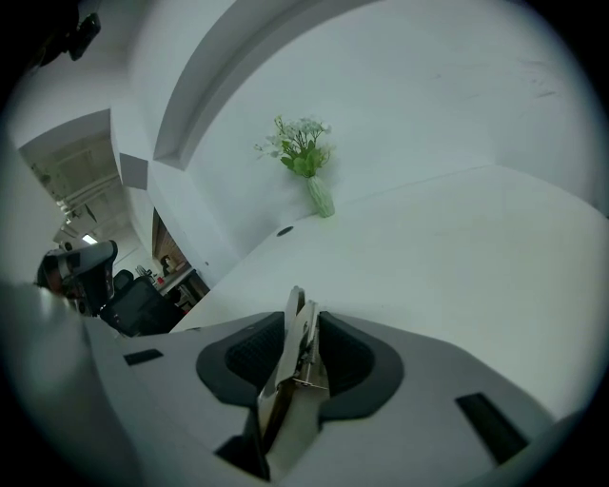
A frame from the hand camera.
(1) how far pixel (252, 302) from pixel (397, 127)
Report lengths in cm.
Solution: I'd say 53.8 cm.
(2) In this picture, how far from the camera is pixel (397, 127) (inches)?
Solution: Close to 11.3 in.
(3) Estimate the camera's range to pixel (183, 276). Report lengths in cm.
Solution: Roughly 116.5 cm.
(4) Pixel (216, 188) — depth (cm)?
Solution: About 69.2 cm.
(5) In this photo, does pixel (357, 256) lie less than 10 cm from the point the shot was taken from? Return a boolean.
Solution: False
